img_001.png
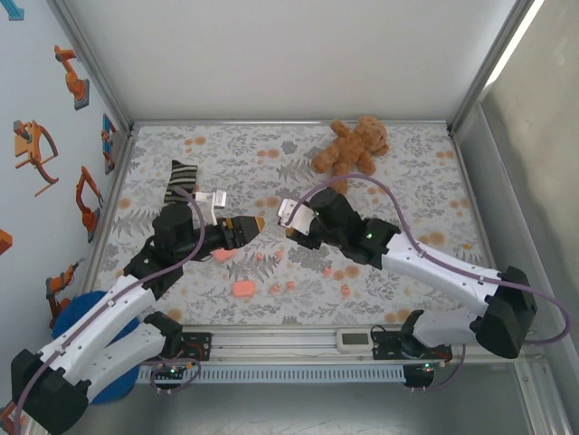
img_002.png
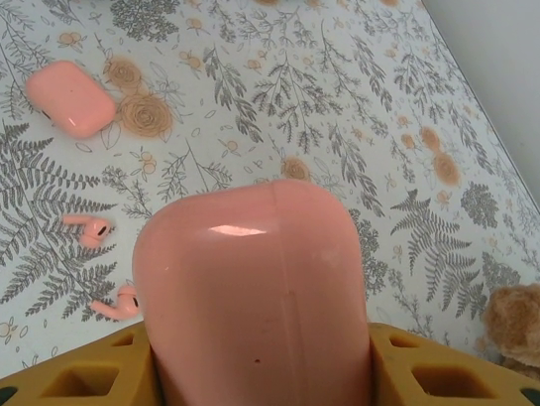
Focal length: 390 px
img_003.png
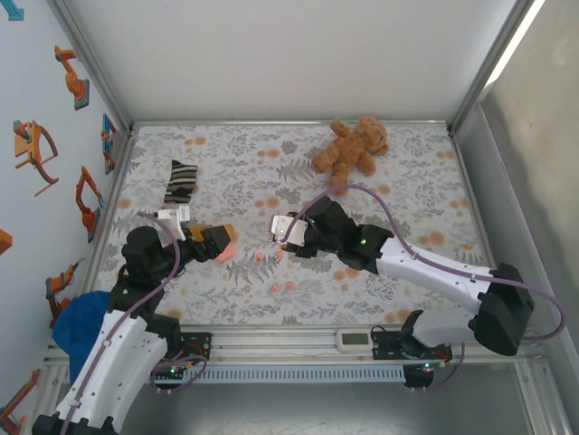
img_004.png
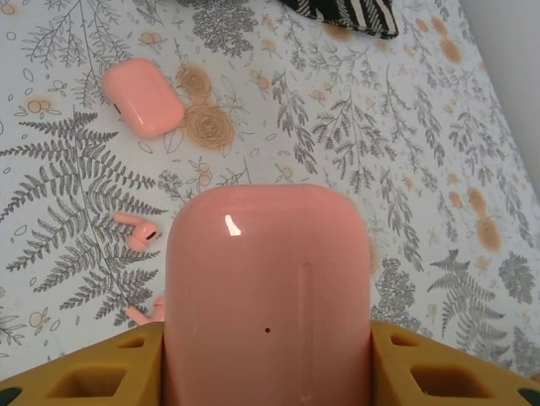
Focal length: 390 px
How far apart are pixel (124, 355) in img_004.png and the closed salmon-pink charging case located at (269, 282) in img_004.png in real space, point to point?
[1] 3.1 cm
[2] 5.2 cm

1

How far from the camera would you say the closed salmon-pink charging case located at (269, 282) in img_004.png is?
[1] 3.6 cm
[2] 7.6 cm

2

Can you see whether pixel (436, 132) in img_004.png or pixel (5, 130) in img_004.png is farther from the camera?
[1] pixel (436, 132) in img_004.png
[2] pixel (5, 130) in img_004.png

1

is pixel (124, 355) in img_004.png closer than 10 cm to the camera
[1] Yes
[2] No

1

